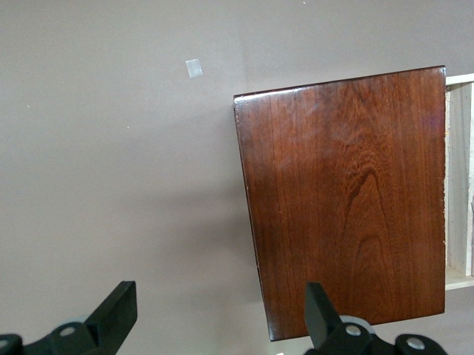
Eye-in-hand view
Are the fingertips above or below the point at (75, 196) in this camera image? The fingertips appear below the point at (75, 196) in the camera image.
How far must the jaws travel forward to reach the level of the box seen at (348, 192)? Close to 0.206 metres.
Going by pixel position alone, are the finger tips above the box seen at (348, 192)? No.
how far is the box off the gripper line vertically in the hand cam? Looks like 0.029 metres up.
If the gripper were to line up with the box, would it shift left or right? My answer: right.
